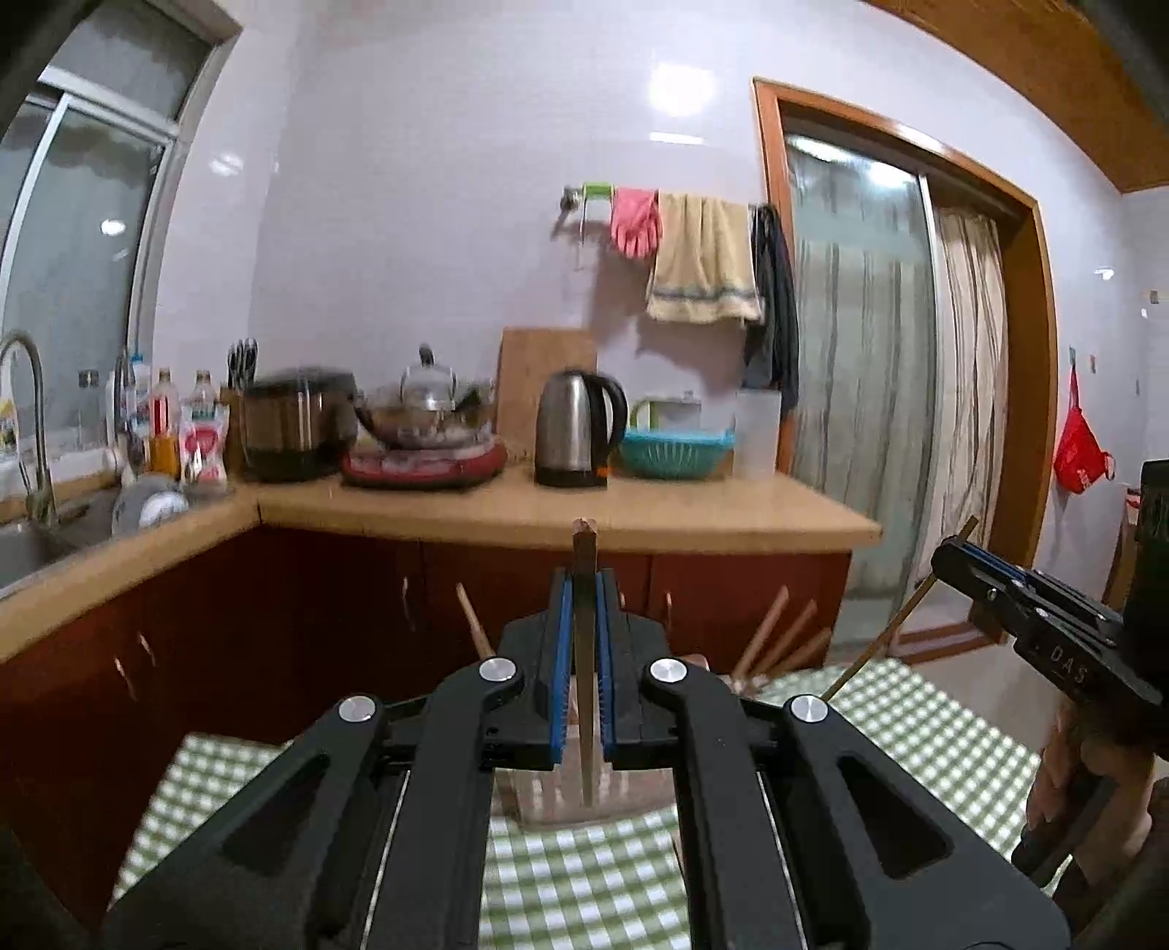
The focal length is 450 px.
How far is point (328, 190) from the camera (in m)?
1.091
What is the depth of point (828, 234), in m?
1.322
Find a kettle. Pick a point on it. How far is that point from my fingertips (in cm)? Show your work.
Where the fingertips would meet: at (584, 589), depth ≈ 13.1 cm
Kettle: at (574, 440), depth ≈ 85.7 cm
Forward = object depth - fingertip depth = 85.7 - 13.1 = 72.6 cm
Right of the fingertips ≈ -1.9 cm
Down from the fingertips ≈ -9.5 cm
Distance = √(forward² + right² + down²) = √(72.6² + (-1.9)² + (-9.5)²) = 73.2 cm
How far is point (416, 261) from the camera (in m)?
1.136
